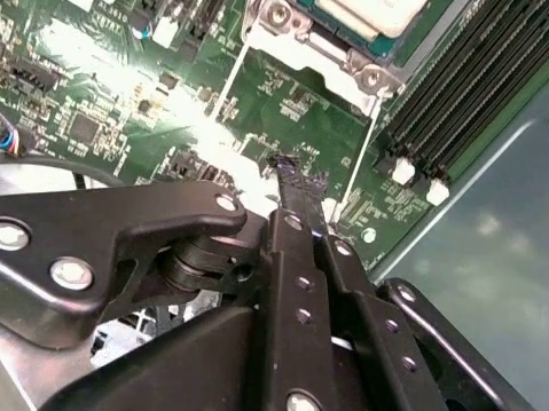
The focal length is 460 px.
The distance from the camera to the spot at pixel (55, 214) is 7.8 cm.
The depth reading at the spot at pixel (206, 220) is 10.4 cm.
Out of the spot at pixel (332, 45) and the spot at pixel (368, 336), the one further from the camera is the spot at pixel (332, 45).
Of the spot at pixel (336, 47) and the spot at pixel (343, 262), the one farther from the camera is the spot at pixel (336, 47).
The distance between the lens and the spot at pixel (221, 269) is 11.2 cm.
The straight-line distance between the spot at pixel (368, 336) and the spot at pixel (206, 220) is 4.3 cm.
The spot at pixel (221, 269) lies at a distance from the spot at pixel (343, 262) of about 3.3 cm.
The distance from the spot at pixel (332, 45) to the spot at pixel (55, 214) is 14.0 cm.
